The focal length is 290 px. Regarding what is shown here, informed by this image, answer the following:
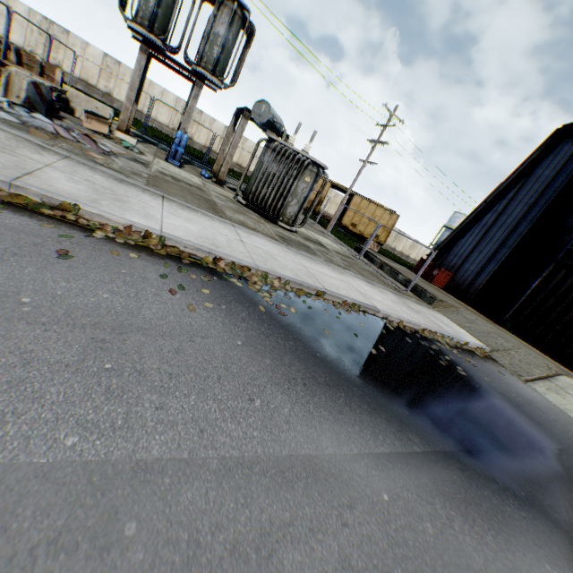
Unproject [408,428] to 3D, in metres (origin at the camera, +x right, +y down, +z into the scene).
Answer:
(1.58, 1.83, 3.70)

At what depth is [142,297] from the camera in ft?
11.0

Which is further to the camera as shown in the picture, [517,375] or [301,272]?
[517,375]

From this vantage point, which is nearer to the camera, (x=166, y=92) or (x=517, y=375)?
(x=517, y=375)

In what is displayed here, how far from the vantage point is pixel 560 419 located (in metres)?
7.80

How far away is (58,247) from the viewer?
341cm

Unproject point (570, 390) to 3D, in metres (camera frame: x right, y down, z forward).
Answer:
(9.75, 3.58, 9.83)

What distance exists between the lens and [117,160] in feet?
26.3

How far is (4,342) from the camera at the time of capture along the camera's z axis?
2.08 m

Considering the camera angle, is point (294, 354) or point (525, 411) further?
point (525, 411)

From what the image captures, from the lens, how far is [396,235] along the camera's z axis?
147ft

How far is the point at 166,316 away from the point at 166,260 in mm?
1558

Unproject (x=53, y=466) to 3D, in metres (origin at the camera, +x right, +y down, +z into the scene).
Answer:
(-1.30, 1.00, 1.59)

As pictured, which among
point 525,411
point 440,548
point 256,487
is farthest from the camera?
point 525,411

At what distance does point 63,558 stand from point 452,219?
6779 cm

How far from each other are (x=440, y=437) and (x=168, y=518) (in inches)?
144

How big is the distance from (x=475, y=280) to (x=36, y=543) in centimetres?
2124

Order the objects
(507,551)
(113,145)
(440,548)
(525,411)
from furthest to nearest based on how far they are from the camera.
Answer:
(113,145), (525,411), (507,551), (440,548)

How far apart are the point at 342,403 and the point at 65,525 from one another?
272 cm

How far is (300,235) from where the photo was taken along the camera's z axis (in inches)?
497

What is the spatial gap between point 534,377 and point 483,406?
6573mm

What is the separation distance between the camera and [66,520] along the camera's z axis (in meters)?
1.43

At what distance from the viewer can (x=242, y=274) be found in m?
5.55
